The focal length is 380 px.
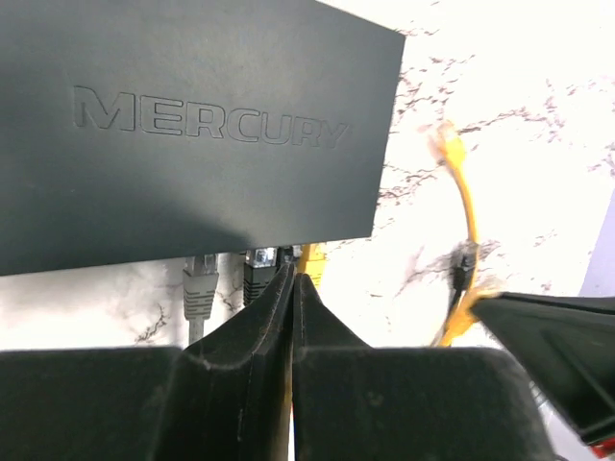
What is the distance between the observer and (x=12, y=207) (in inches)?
4.12

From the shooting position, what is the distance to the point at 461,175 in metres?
0.268

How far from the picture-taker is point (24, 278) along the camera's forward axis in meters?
0.133

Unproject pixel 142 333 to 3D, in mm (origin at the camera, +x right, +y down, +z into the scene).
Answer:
(-74, 44, 166)

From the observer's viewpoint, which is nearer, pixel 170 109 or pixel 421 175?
pixel 170 109

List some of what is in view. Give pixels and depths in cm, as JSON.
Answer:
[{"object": "flat black box marked MERCURY", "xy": [192, 125], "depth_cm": 12.8}]

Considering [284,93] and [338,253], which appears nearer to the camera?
[284,93]

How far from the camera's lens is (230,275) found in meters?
0.184

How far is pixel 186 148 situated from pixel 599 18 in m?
0.409

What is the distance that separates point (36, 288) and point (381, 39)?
0.171 m

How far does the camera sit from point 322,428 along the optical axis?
3.0 cm

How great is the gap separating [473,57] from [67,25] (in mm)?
237

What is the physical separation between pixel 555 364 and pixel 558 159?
26.0 cm

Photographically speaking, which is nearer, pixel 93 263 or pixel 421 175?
pixel 93 263

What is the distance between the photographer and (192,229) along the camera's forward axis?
138 mm

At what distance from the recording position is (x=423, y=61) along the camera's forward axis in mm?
221

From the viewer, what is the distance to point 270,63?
138 mm

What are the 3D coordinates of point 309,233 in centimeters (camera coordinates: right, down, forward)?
(0.0, -0.1, 17.2)
